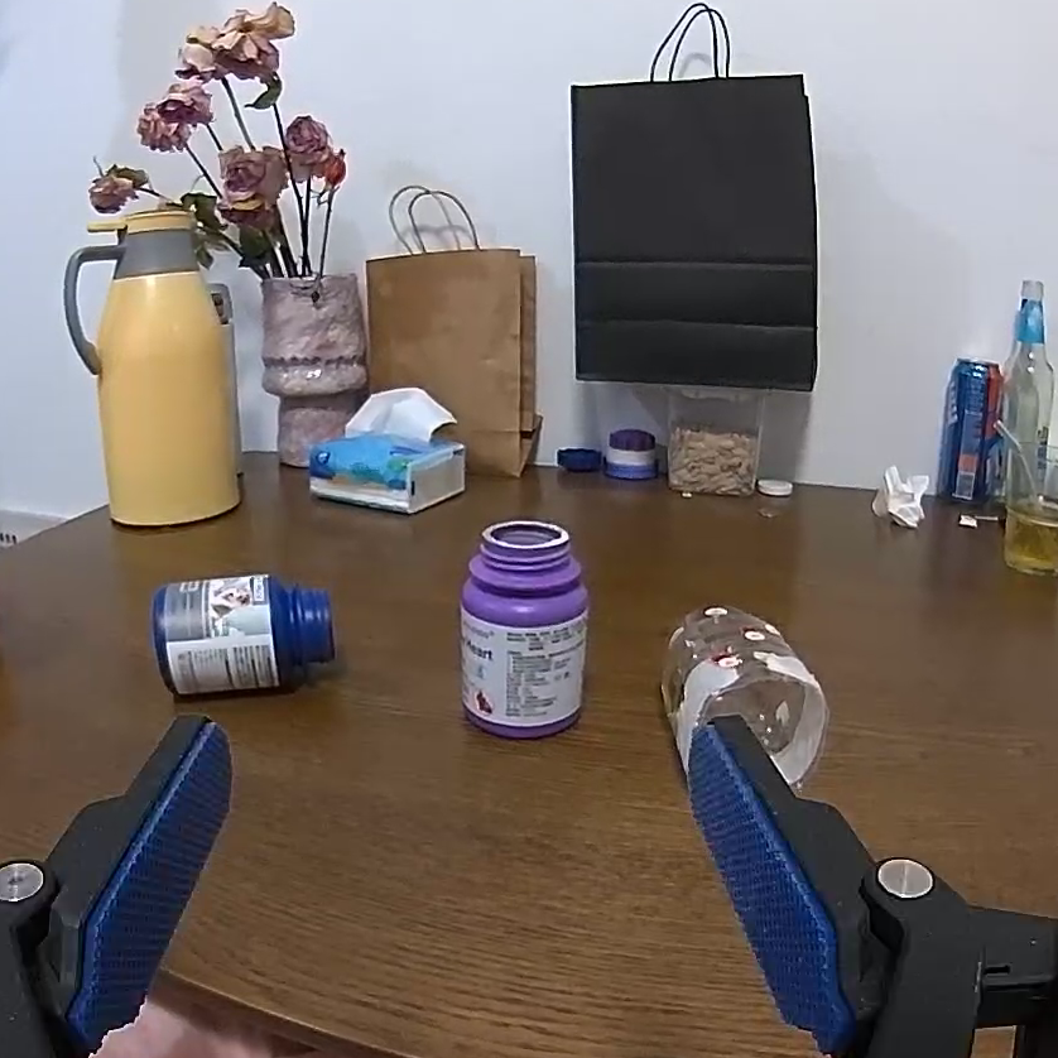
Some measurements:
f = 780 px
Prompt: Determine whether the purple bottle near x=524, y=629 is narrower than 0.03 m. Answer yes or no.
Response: No

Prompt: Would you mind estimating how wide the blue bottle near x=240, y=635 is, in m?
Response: 0.063 m

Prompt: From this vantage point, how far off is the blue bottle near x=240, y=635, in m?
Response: 0.398 m

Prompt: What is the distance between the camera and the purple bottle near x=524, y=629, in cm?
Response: 36.0 cm

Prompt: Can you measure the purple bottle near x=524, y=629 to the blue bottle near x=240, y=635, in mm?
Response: 152 mm

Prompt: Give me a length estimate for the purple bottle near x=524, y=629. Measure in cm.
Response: 10.9 cm

